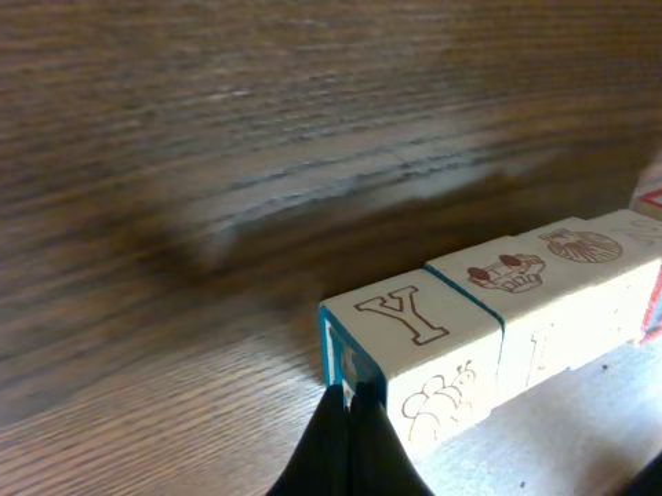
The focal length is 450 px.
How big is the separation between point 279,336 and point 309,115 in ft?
0.17

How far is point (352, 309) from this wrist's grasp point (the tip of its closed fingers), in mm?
22

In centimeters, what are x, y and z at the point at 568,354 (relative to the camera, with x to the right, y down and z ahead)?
(6.2, 2.8, 11.2)

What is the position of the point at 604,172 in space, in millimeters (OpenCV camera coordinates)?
(97, -27, 153)

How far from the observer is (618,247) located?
0.12m

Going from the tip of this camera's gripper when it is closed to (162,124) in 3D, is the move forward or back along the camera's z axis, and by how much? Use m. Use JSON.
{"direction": "back", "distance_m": 0.019}

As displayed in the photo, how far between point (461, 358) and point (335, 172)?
4.7 centimetres

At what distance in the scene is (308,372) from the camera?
116 mm

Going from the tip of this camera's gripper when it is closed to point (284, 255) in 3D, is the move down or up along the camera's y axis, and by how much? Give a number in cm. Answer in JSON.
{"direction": "up", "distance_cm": 3.2}

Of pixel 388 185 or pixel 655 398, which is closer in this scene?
pixel 388 185

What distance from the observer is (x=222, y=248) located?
0.09 m

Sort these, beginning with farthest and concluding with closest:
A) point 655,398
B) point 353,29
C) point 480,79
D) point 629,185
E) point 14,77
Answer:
1. point 655,398
2. point 629,185
3. point 480,79
4. point 353,29
5. point 14,77

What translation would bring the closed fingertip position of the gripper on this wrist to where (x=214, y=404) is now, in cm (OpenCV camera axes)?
(-3.1, 0.2, 1.0)

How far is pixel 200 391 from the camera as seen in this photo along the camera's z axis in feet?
0.33

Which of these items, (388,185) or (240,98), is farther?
(388,185)

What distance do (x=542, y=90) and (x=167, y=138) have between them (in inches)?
3.91

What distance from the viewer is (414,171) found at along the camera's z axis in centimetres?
10.8

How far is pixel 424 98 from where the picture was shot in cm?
10.1

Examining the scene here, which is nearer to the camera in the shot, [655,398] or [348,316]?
[348,316]

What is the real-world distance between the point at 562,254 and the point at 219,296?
91 mm

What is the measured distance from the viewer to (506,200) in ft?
0.43

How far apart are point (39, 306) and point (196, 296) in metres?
0.03

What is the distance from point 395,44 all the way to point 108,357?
3.31 inches

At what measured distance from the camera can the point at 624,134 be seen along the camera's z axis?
5.92 inches

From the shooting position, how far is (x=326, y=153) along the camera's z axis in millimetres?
94

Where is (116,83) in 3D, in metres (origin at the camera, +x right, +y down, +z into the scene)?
(-0.033, -0.025, 0.070)

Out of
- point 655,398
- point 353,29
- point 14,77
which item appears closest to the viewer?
point 14,77
